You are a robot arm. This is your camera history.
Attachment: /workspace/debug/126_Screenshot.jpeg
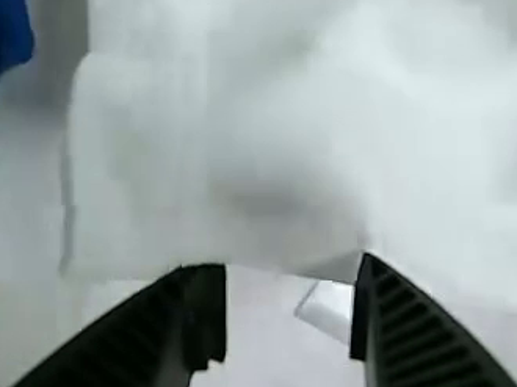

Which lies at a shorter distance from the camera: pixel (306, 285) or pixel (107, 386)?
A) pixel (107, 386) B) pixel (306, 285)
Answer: A
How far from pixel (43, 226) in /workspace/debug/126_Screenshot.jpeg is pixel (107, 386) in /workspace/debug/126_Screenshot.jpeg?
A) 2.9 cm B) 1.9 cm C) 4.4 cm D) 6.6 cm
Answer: D
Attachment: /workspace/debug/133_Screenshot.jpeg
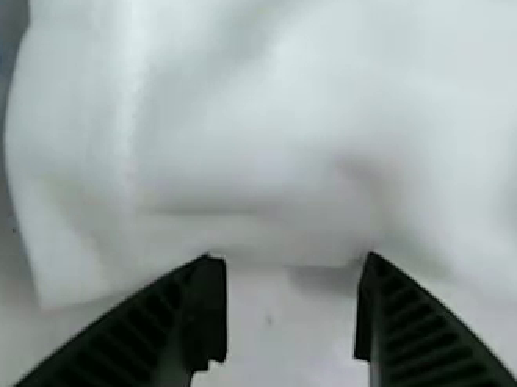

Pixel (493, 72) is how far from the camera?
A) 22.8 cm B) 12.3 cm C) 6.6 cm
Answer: B
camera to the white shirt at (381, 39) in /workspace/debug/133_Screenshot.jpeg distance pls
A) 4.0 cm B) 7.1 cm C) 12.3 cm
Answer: C
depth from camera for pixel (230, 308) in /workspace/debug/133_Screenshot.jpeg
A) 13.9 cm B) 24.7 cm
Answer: A
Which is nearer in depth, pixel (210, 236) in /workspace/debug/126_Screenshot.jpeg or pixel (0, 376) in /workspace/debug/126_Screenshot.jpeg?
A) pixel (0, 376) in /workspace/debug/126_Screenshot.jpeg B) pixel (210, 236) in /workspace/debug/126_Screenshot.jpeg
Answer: B
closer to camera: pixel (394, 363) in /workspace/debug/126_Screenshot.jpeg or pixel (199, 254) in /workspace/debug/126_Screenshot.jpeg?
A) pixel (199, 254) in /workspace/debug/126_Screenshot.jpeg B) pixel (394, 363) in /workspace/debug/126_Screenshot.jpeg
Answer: B
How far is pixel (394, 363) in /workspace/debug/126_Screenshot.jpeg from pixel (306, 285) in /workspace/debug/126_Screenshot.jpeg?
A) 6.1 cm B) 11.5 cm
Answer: A
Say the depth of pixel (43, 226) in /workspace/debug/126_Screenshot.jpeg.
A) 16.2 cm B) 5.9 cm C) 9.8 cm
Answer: A
